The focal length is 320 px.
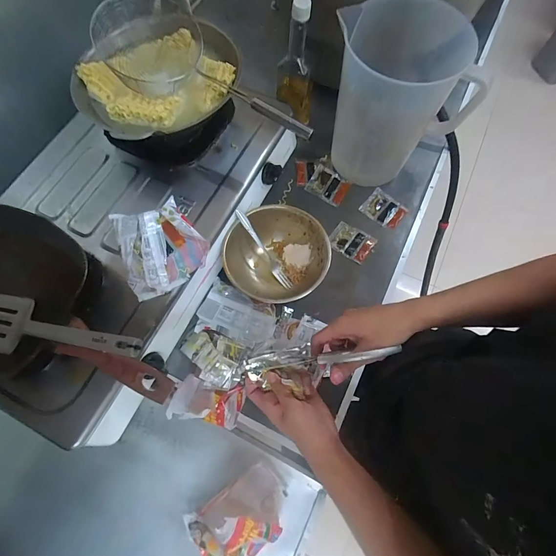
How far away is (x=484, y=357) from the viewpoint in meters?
0.41

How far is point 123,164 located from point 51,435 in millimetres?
452

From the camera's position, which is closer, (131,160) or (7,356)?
(7,356)

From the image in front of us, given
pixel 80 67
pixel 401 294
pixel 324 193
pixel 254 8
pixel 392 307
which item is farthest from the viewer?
pixel 401 294

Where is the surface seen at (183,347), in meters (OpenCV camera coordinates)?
(-0.174, 0.128, 0.596)

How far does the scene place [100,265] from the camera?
528mm

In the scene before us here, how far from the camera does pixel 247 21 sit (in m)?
0.88

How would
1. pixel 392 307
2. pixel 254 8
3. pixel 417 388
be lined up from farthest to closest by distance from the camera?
pixel 254 8 → pixel 417 388 → pixel 392 307

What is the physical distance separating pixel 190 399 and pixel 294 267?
30.4 centimetres

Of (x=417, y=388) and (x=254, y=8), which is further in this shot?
(x=254, y=8)

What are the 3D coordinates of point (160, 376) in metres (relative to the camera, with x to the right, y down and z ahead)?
(-0.147, 0.124, 0.404)

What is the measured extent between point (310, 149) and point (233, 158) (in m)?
0.22

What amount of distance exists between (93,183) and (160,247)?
0.651 feet

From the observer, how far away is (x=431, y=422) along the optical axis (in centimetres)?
43.8

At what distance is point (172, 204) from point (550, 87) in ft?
7.18

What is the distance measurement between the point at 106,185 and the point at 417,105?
0.54m

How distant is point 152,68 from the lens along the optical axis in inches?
22.77

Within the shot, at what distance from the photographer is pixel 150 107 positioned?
1.739 feet

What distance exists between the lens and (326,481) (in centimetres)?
39.0

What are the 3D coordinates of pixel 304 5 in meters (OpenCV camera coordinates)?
(0.042, -0.434, 0.515)

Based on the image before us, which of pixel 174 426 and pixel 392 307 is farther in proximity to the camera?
pixel 174 426

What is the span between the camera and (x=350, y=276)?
64.6cm

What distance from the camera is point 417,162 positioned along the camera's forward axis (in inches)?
28.60
